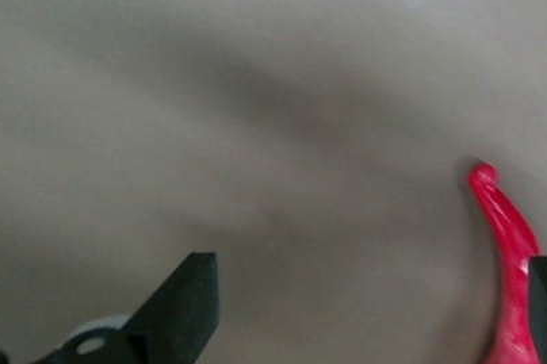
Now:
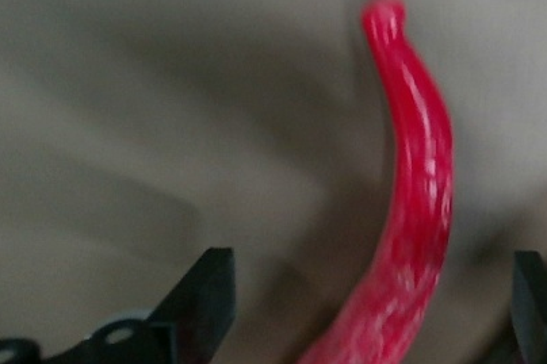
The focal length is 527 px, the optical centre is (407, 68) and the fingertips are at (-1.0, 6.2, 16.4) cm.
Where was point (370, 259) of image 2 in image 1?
[492, 342]
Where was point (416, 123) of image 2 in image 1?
[515, 246]
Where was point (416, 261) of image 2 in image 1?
[528, 336]
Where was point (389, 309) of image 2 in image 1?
out of view
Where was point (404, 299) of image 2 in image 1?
[523, 363]
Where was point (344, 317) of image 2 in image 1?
out of view
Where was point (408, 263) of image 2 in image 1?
[522, 337]
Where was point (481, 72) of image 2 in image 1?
out of view
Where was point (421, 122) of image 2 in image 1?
[516, 241]
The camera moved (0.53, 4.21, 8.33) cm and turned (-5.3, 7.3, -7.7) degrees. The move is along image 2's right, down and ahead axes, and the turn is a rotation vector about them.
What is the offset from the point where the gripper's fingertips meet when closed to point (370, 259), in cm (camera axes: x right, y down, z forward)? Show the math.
In image 1: (492, 342)
Lens distortion: small
Corrected for the turn = (492, 342) rotated by (5.3, -7.3, 7.7) degrees = (390, 285)
Parallax in y = 285 - 259 = 26 px
Pixels from centre = 285 - 68 = 217 px
Depth = (focal length * move down - pixels from centre * move ahead) / parallax = (527 * 4.21 - 217 * 8.33) / 26 = (2218.67 - 1807.61) / 26 = 411.06 / 26 = 15.8 cm
Right of the camera = (x - centre x) * depth / focal length = (370 - 407) * 15.8 / 527 = -1.1 cm
Down from the camera = (y - centre y) * depth / focal length = (259 - 68) * 15.8 / 527 = 5.7 cm
Offset = (right, down, depth) - fingertips = (-1.1, 5.7, 15.8) - (-1.0, 6.2, 16.4) = (-0.1, -0.5, -0.6) cm
Between the fingers? yes
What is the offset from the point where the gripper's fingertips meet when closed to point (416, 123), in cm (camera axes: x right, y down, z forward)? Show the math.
In image 1: (515, 246)
Lens distortion: small
Corrected for the turn = (515, 246) rotated by (5.3, -7.3, 7.7) degrees = (424, 199)
Parallax in y = 199 - 123 = 76 px
Pixels from centre = 199 - 68 = 131 px
Depth = (focal length * move down - pixels from centre * move ahead) / parallax = (527 * 4.21 - 131 * 8.33) / 76 = (2218.67 - 1091.23) / 76 = 1127.44 / 76 = 14.8 cm
Right of the camera = (x - centre x) * depth / focal length = (416 - 407) * 14.8 / 527 = 0.3 cm
Down from the camera = (y - centre y) * depth / focal length = (123 - 68) * 14.8 / 527 = 1.5 cm
Offset = (right, down, depth) - fingertips = (0.3, 1.5, 14.8) - (-1.0, 6.2, 16.4) = (1.3, -4.7, -1.6) cm
Between the fingers? no
